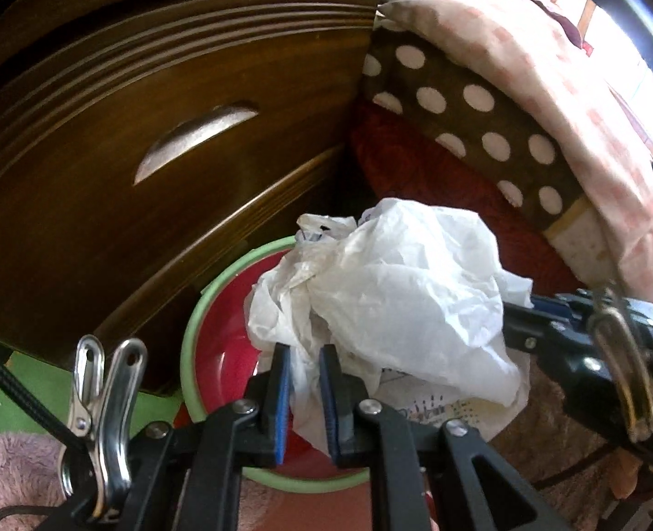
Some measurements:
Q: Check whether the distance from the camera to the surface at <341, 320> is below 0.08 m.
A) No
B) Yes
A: A
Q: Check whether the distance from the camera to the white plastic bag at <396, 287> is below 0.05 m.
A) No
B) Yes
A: A
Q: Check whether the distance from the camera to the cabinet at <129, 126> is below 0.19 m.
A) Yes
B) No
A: A
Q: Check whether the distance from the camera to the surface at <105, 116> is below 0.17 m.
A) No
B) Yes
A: B
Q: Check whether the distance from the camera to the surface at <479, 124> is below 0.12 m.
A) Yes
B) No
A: B
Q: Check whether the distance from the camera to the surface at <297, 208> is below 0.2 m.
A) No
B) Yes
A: A
